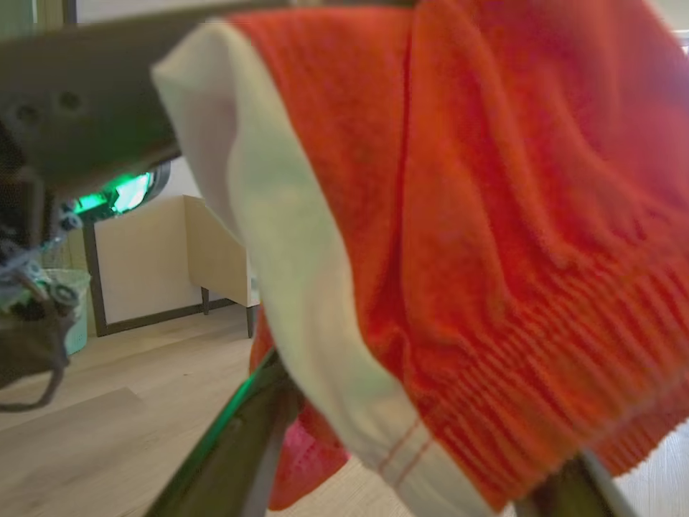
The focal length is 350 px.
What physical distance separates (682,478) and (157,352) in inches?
61.54

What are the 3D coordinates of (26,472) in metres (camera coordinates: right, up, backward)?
(-0.658, -0.442, -0.778)

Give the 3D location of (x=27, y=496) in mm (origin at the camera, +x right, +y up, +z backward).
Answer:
(-610, -458, -720)

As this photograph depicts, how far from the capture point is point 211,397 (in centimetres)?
105.0

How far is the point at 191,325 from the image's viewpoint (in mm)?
1476

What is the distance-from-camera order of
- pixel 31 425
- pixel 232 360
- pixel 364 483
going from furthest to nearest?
pixel 232 360
pixel 31 425
pixel 364 483

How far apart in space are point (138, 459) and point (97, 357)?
1.808 ft

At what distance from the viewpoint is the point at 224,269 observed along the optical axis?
1337 mm

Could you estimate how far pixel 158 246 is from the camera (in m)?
1.389

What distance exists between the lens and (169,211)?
1.378 m

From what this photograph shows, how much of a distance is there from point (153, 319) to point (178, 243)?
0.305 m

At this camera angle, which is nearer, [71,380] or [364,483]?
[364,483]

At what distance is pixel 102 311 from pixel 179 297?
0.263 meters

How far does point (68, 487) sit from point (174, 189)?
0.941m

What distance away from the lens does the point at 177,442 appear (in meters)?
0.877

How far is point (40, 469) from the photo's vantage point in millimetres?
787

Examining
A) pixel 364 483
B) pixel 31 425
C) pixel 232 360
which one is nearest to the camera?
pixel 364 483

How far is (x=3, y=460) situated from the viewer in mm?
804

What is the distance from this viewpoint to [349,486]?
0.755 meters

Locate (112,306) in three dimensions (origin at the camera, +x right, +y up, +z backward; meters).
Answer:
(-0.810, -0.171, -1.340)

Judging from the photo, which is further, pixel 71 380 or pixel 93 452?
pixel 71 380

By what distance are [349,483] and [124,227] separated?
3.571 feet
